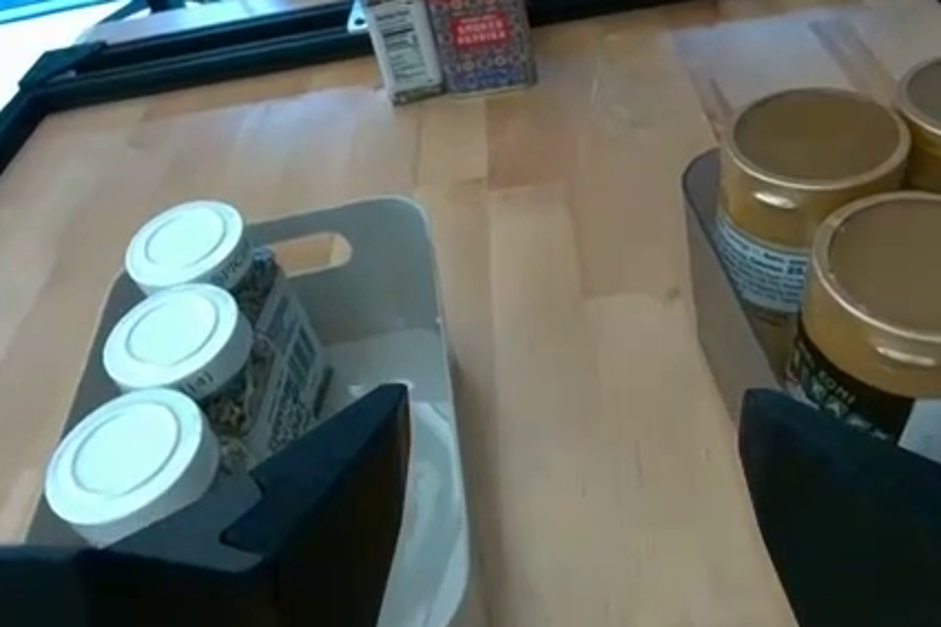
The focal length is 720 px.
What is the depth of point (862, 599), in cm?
7.5
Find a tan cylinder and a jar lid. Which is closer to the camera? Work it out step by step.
Tan cylinder: pixel (818, 142), depth ≈ 23.7 cm
Jar lid: pixel (133, 466), depth ≈ 19.7 cm
Compare the depths: 19.7 < 23.7
Answer: jar lid
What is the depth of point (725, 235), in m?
0.258
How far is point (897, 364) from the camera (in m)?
0.184
